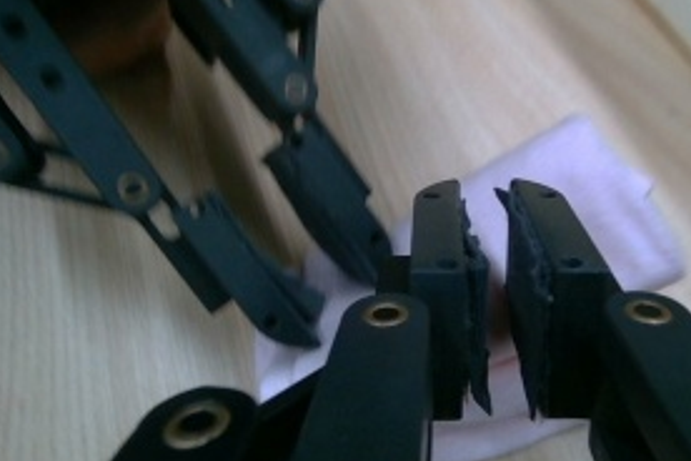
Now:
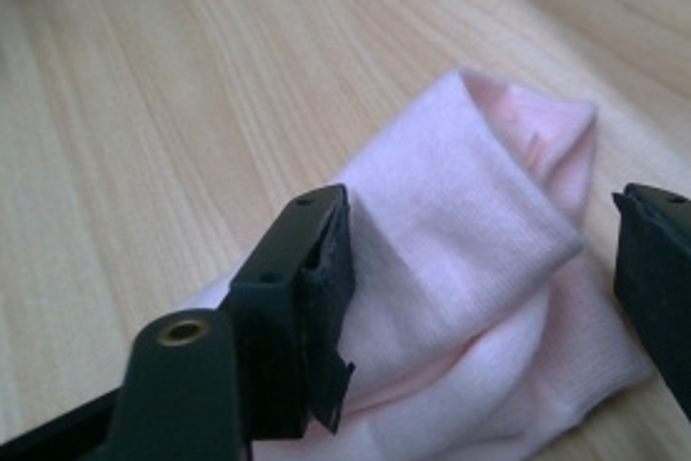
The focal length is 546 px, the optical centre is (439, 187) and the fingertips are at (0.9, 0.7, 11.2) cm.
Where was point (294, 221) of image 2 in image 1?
[434, 215]
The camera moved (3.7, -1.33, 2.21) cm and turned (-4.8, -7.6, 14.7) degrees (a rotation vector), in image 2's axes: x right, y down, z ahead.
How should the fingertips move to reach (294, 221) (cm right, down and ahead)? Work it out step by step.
In image 1: (434, 215)
Lens distortion: small
With the camera's turn undone = (434, 215) rotated by (4.8, 7.6, -14.7) degrees = (507, 161)
Parallax in x = 507 - 294 = 213 px
Pixels from centre = 507 - 439 = 68 px
Depth = (focal length * move right - pixels from centre * move ahead) / parallax = (546 * 3.7 - 68 * 2.21) / 213 = (2020.2 - 150.28) / 213 = 1869.92 / 213 = 8.8 cm
Right of the camera = (x - centre x) * depth / focal length = (294 - 439) * 8.8 / 546 = -2.3 cm
Down from the camera = (y - centre y) * depth / focal length = (221 - 187) * 8.8 / 546 = 0.5 cm
From the fingertips = (right, down, depth) - fingertips = (-2.3, 0.5, 8.8) - (0.9, 0.7, 11.2) = (-3.2, -0.2, -2.4) cm
Would the fingertips close on that exact spot? maybe
